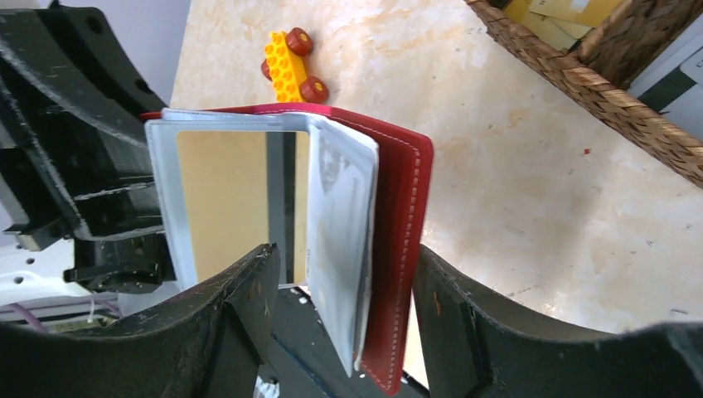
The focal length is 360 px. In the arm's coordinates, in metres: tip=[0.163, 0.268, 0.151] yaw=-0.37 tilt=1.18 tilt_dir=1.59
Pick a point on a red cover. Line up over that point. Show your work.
Red cover: pixel (406, 152)
Where the gripper would land: (342, 251)
Error right in the picture ≈ 0.046 m
Error up in the picture ≈ 0.028 m
Picture right, in the arm's axes = (cos(yaw), sin(yaw)) = (cos(-0.37), sin(-0.37)) = (0.932, -0.362)
Picture up, in the arm's axes = (-sin(yaw), cos(yaw)) = (0.362, 0.932)
Move = error right × picture right + error up × picture up = 0.046 × (0.932, -0.362) + 0.028 × (0.362, 0.932) = (0.053, 0.009) m
Target = tip + move = (0.163, 0.268) + (0.053, 0.009) = (0.216, 0.277) m
Distance to move = √(0.053² + 0.009²) = 0.054 m
Lined up before the move (within 0.02 m)? 0.054 ≥ 0.02, so no
